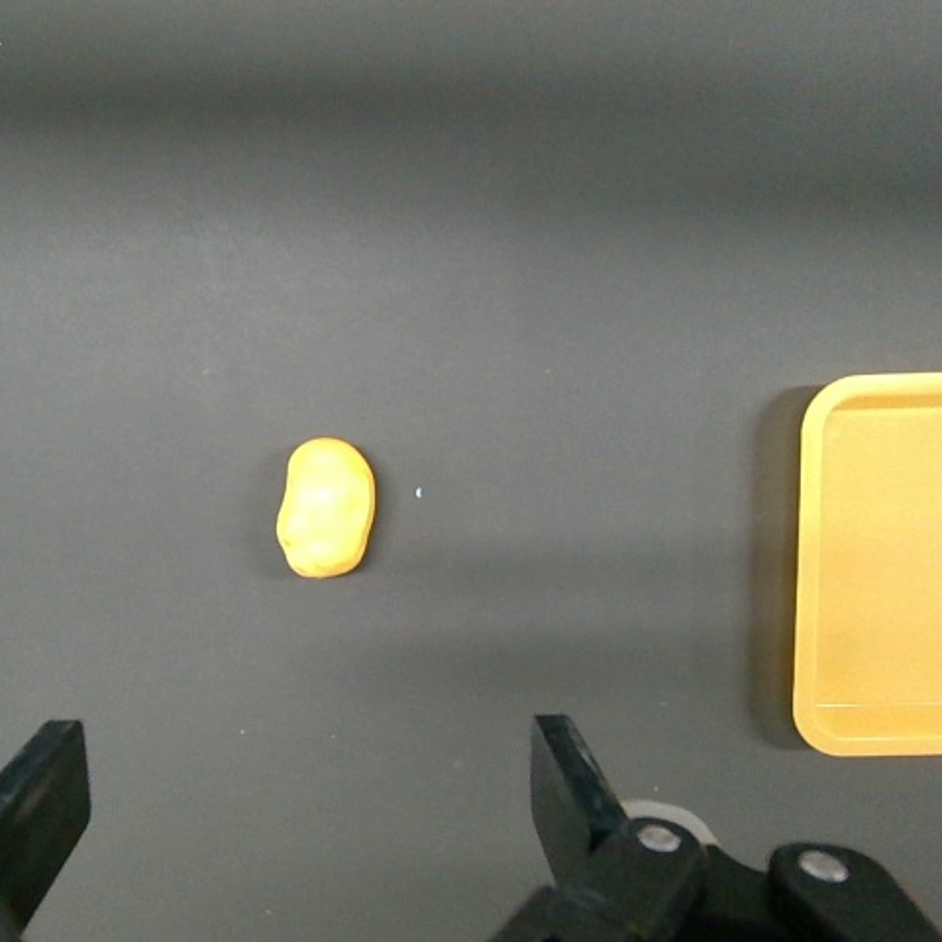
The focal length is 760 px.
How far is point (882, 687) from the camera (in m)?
0.539
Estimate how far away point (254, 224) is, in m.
0.523
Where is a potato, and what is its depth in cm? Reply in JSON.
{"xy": [324, 509], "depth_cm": 48.9}
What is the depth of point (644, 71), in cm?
50.8
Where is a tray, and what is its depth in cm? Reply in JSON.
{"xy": [903, 572], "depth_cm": 53.1}
